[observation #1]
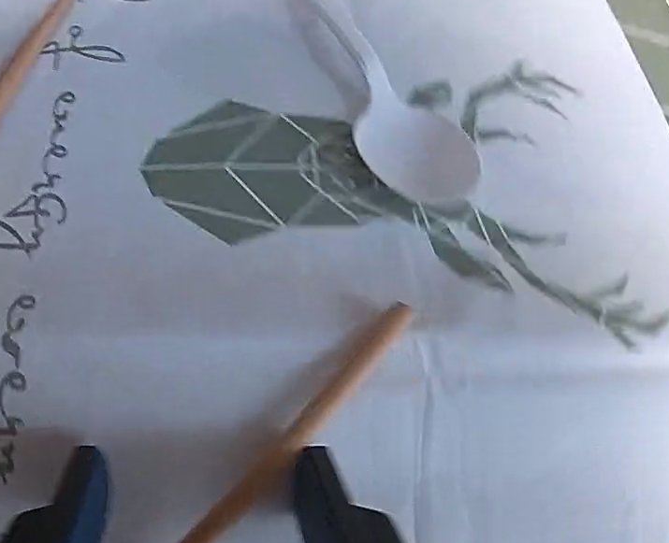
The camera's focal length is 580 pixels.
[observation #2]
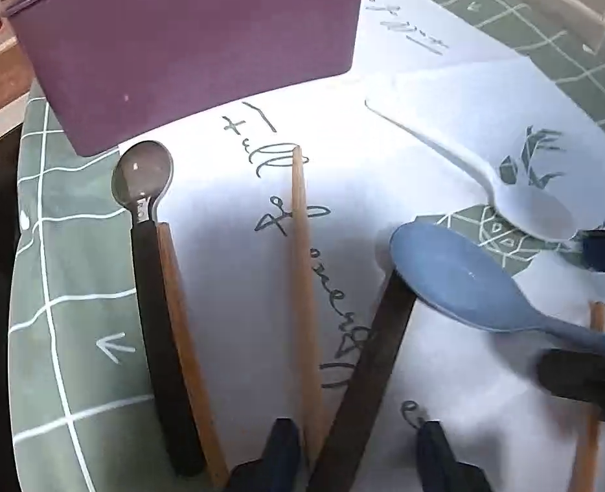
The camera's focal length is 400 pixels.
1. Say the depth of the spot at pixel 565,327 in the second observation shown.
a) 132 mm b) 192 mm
a) 132 mm
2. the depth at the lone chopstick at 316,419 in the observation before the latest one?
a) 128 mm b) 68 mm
a) 128 mm
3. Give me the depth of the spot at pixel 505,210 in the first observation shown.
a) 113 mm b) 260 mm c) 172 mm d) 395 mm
c) 172 mm
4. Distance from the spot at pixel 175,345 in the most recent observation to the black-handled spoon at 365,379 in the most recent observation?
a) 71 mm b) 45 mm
a) 71 mm
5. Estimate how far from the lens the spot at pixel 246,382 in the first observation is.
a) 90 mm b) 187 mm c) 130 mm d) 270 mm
c) 130 mm
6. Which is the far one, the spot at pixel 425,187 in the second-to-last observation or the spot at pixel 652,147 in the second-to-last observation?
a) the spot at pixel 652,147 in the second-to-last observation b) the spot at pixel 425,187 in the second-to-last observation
a) the spot at pixel 652,147 in the second-to-last observation
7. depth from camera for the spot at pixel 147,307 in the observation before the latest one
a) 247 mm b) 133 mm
b) 133 mm
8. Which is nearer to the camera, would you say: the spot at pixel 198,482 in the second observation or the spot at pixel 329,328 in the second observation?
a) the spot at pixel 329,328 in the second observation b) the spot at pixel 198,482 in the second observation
b) the spot at pixel 198,482 in the second observation
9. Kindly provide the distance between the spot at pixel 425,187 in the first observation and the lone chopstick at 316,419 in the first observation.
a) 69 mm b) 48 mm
a) 69 mm
